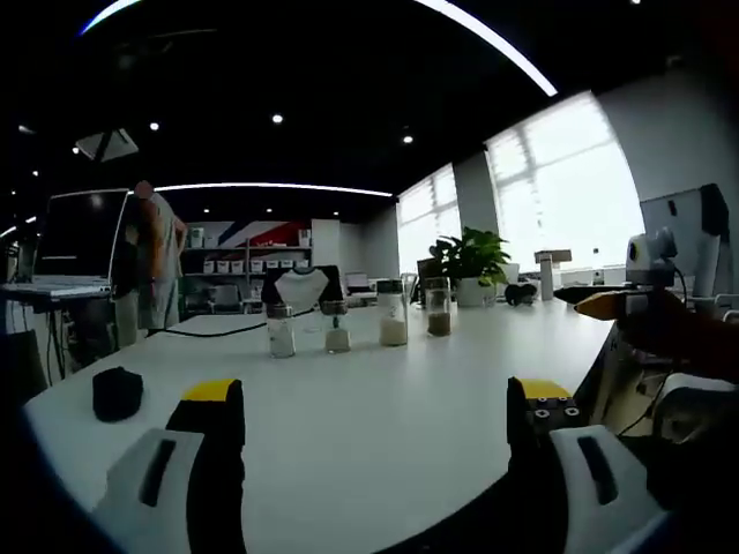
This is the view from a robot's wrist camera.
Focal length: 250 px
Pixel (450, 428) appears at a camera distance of 0.5 ft.
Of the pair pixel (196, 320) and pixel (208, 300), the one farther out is pixel (208, 300).
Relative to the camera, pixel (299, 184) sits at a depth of 11.9 ft.
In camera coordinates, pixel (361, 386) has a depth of 0.8 ft.
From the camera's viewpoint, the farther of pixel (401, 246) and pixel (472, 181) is pixel (401, 246).
